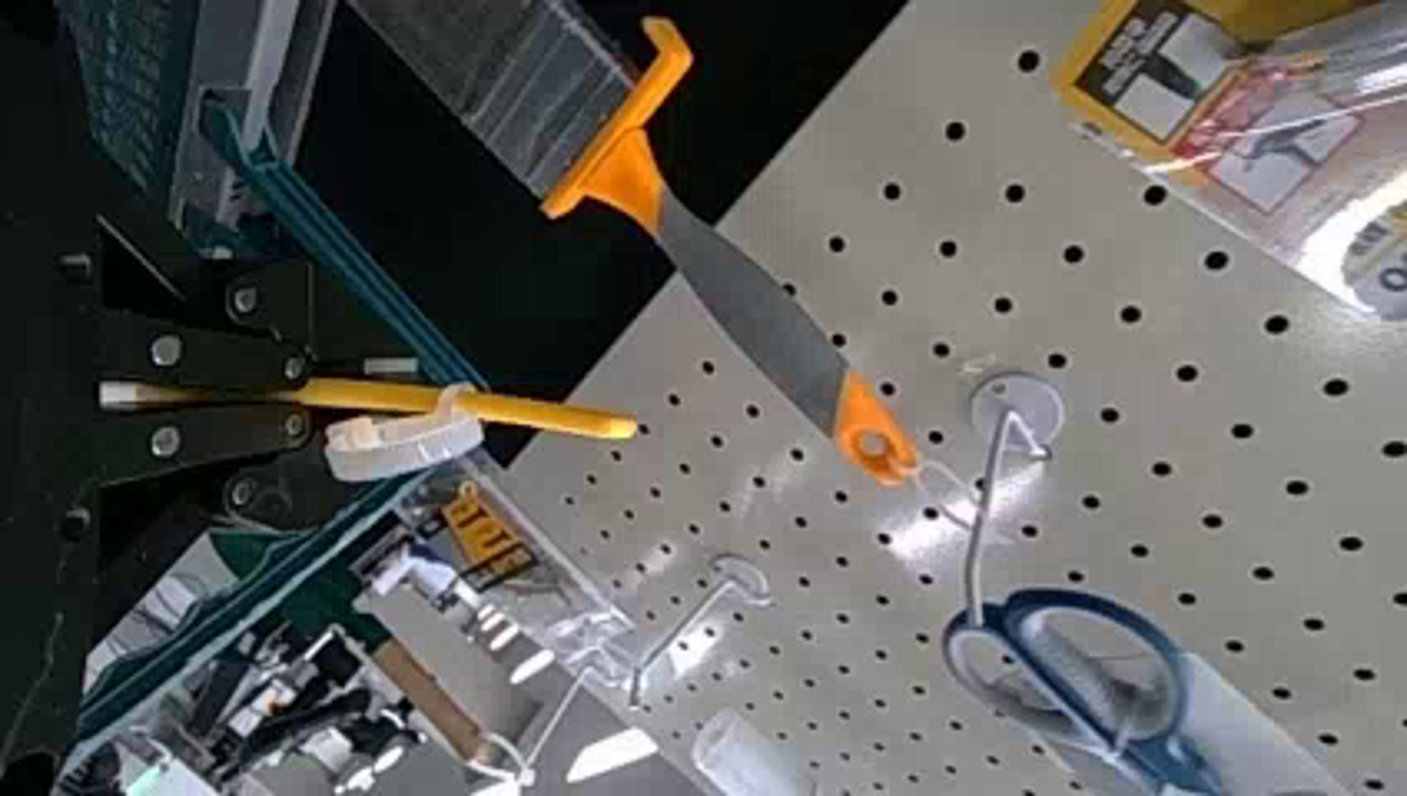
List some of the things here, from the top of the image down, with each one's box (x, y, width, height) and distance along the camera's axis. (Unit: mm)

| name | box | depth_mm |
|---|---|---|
| yellow packaged tool | [1055, 0, 352, 318] | 141 |
| metal pegboard hook | [962, 375, 103, 252] | 275 |
| metal pegboard hook | [627, 554, 146, 156] | 393 |
| blue-handled scissors | [942, 590, 279, 206] | 219 |

